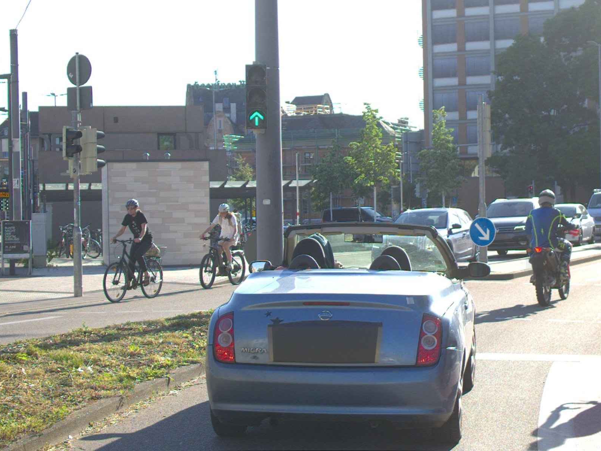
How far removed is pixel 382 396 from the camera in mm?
7596

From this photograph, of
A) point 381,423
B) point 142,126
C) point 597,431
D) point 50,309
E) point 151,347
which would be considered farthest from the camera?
point 142,126

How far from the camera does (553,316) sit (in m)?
17.7

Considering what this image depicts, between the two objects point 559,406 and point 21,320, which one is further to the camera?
point 21,320

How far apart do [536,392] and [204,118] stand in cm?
6267

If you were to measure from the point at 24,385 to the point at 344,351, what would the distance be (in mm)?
3380

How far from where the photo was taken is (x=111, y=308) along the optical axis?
20856mm

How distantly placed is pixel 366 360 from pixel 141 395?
2538mm

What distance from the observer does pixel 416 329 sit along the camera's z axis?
7.72m

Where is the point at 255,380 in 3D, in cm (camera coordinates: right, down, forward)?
(-27, 93, 778)

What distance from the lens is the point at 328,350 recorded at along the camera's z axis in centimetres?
780

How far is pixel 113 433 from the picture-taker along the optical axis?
28.6 feet

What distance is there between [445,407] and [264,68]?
8.84m

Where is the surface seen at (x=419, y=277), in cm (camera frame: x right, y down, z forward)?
(84, 36, 903)

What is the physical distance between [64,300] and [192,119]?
49834 mm

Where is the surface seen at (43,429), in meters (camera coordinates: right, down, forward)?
(-1.63, 1.29, 8.21)

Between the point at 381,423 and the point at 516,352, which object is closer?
the point at 381,423

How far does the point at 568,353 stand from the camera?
44.1 ft

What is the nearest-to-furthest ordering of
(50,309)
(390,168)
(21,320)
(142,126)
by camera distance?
1. (21,320)
2. (50,309)
3. (390,168)
4. (142,126)

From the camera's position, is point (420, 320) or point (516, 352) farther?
point (516, 352)

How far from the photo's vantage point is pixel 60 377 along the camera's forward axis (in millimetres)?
10419

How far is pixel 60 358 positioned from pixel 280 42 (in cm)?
610

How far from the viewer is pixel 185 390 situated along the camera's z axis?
1069cm
